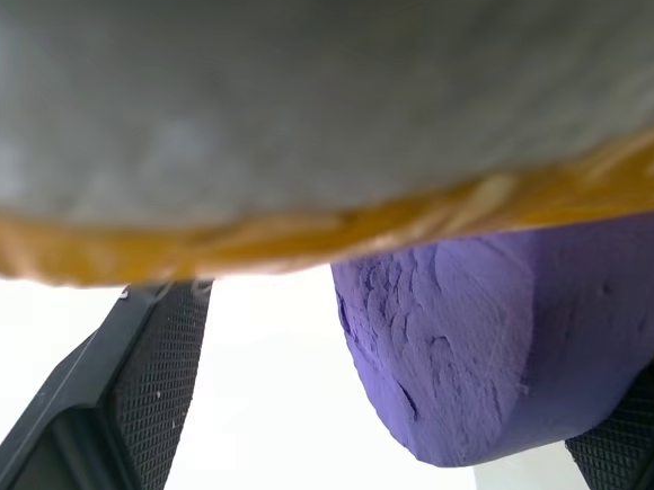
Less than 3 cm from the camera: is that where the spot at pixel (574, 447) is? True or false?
False
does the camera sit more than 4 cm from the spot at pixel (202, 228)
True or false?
True
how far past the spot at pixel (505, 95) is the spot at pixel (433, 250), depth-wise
2.3 cm
